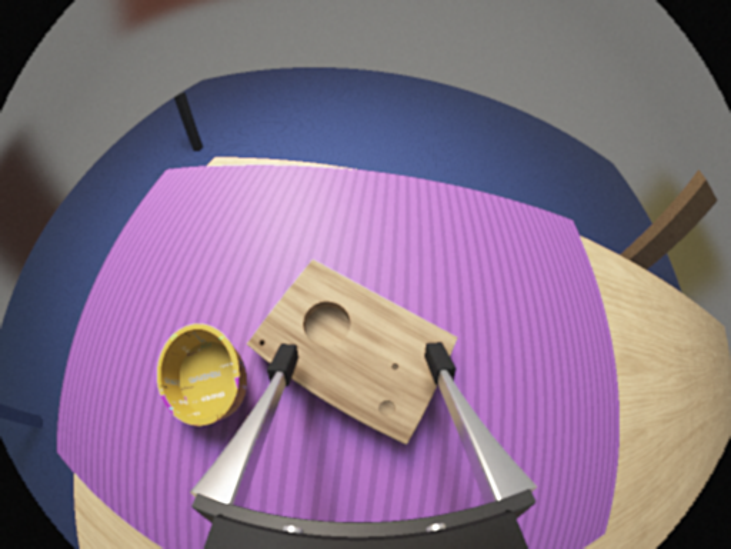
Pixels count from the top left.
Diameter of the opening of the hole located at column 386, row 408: 10 mm
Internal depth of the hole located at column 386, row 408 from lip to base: 3 mm
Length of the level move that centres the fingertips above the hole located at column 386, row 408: 35 mm
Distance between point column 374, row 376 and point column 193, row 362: 137 mm
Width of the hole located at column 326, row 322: 31 mm
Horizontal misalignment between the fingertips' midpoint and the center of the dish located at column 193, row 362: 112 mm
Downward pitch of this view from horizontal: 60 deg
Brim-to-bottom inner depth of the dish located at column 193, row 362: 21 mm
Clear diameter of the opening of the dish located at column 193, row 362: 63 mm
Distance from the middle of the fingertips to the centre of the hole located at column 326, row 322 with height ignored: 31 mm
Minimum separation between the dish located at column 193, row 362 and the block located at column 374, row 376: 9 mm
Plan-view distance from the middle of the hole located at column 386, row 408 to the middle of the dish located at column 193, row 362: 127 mm
